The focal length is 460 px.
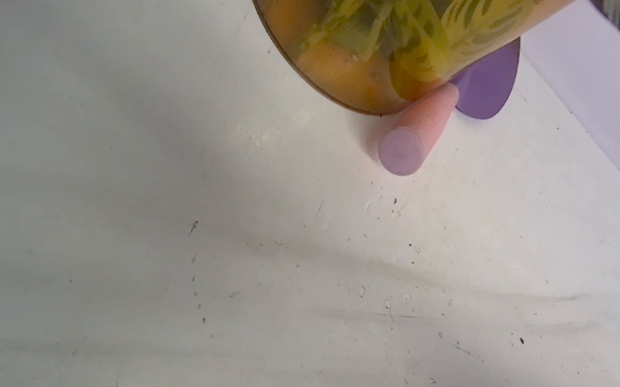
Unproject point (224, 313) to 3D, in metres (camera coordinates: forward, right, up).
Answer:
(0.200, -0.038, -0.050)

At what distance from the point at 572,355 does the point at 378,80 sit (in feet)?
0.789

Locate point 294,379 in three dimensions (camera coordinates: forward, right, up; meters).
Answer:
(0.207, -0.008, -0.082)

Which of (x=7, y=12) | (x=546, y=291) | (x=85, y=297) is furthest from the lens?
(x=546, y=291)

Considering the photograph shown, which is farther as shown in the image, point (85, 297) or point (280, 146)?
point (280, 146)

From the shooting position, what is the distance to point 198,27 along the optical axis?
0.244 metres

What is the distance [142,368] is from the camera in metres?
0.173

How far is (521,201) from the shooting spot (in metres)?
0.362

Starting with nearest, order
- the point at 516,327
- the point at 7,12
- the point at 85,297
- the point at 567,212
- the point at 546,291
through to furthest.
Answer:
the point at 85,297 → the point at 7,12 → the point at 516,327 → the point at 546,291 → the point at 567,212

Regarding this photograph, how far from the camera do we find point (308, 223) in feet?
0.795

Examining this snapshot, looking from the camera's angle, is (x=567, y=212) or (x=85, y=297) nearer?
(x=85, y=297)

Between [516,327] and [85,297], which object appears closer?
[85,297]

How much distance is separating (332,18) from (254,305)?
0.469ft

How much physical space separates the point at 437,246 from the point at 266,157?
0.409ft

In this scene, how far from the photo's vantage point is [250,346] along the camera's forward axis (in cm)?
20.1

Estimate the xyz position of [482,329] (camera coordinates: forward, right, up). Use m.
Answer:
(0.291, 0.109, -0.082)

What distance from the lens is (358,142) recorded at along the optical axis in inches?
11.14

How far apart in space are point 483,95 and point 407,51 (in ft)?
0.449

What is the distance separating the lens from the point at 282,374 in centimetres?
20.5

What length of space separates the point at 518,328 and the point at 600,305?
118 mm

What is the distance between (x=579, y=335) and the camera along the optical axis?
35.1 cm

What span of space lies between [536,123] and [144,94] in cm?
33.1

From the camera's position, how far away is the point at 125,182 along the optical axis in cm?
19.6
